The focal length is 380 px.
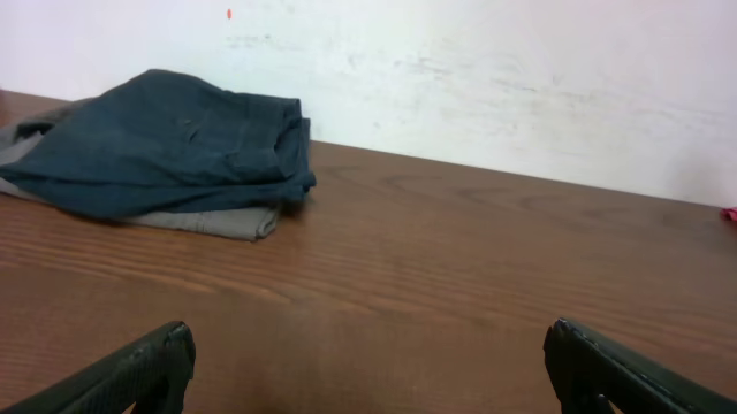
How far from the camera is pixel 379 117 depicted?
23.00 inches

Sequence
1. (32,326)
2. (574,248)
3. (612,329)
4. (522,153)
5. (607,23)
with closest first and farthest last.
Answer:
(32,326) < (612,329) < (574,248) < (607,23) < (522,153)

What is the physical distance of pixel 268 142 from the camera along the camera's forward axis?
45.6 centimetres

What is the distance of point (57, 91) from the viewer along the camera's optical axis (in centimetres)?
56.9

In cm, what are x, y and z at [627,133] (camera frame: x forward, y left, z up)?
(59.2, -40.9, 11.8)

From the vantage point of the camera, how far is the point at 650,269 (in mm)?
457

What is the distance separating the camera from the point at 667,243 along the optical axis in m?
0.522

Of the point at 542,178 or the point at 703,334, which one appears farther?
the point at 542,178

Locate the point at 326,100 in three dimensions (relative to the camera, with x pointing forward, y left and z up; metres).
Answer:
(0.570, 0.068, 0.164)

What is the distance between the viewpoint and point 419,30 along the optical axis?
1.689ft

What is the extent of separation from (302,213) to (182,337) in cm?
34.2

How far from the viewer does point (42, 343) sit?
0.816 ft

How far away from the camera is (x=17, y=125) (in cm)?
40.8

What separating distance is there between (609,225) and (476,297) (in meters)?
0.306

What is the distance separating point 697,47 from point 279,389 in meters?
0.684

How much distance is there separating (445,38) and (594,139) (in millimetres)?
298

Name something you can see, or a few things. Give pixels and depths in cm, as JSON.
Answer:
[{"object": "white wall", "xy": [461, 69], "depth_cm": 54.2}]

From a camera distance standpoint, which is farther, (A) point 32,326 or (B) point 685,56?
(B) point 685,56
